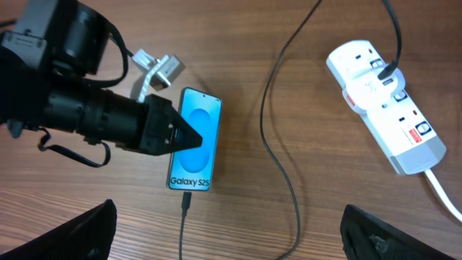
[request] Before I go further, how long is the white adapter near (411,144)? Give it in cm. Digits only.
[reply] 20.6
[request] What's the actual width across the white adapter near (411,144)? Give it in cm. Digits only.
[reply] 6.9
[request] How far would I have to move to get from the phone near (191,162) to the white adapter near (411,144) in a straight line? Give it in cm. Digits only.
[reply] 30.5
